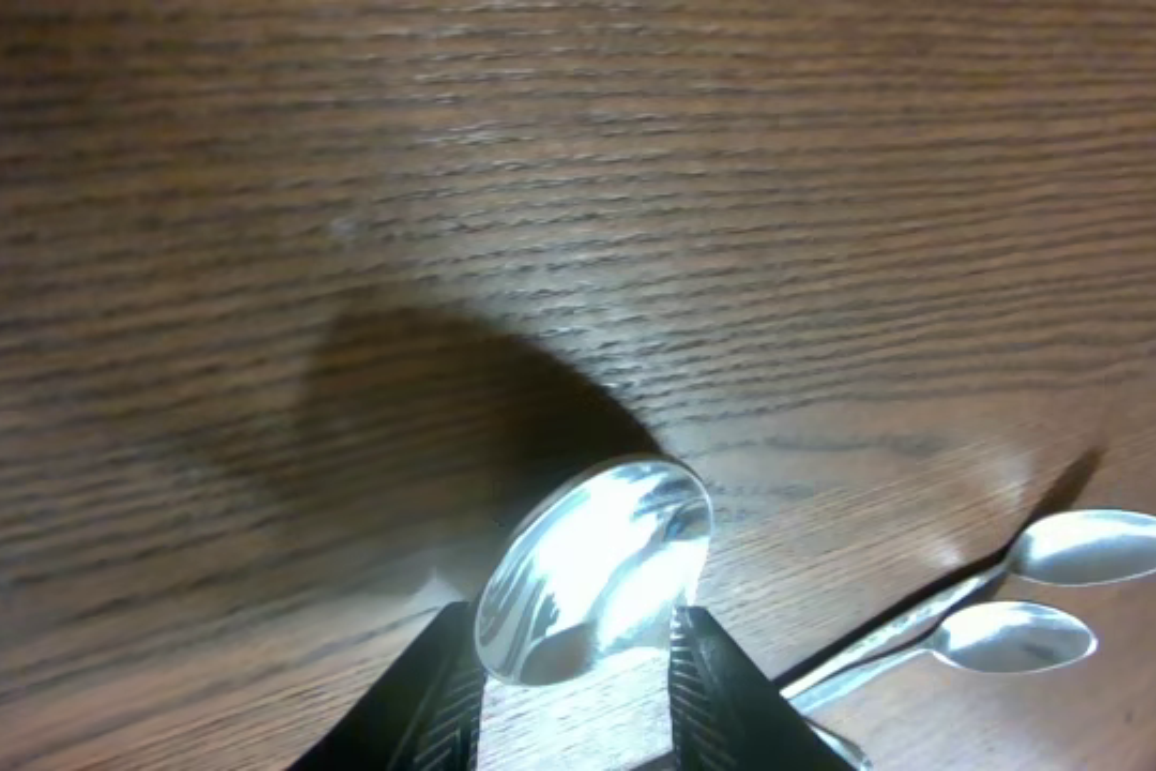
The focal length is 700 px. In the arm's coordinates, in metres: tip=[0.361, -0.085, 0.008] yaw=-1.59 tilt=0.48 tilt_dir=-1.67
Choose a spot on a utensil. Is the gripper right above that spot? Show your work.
Utensil: pixel (998, 639)
Going straight down, the gripper lands at: (550, 614)
Error right in the image: about 0.134 m
Error up in the image: about -0.071 m
Image right, in the arm's axes = (cos(yaw), sin(yaw)) = (cos(-1.59), sin(-1.59)) = (-0.019, -1.000)
Image up, in the arm's axes = (-sin(yaw), cos(yaw)) = (1.000, -0.019)
Move = error right * image right + error up * image up = 0.134 * (-0.019, -1.000) + (-0.071) * (1.000, -0.019) = (-0.074, -0.133) m
Goal = tip + move = (0.361, -0.085) + (-0.074, -0.133) = (0.287, -0.218) m
Length of the move = sqrt((-0.074)^2 + (-0.133)^2) = 0.152 m
Lined up (within 0.02 m)? 0.152 >= 0.02, so no
